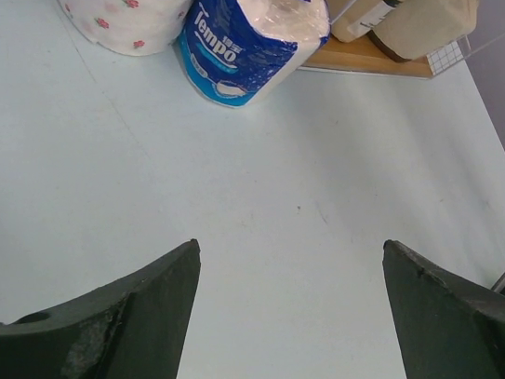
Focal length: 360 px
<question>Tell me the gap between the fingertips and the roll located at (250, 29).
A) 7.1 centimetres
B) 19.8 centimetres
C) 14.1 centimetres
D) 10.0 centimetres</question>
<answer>B</answer>
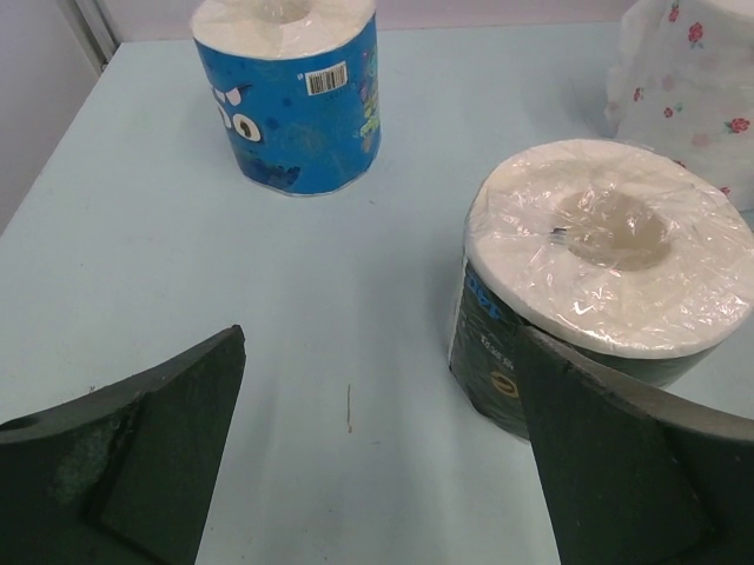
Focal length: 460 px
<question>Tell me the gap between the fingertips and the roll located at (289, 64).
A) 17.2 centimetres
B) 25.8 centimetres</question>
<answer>A</answer>
